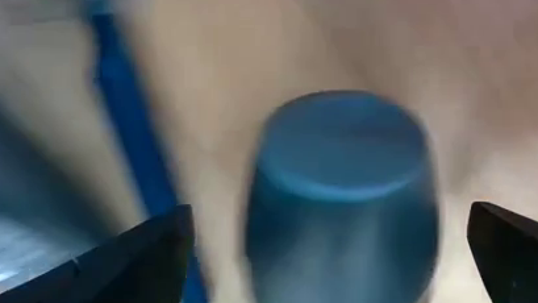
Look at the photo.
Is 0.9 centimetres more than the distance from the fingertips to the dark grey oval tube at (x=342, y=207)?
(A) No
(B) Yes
A
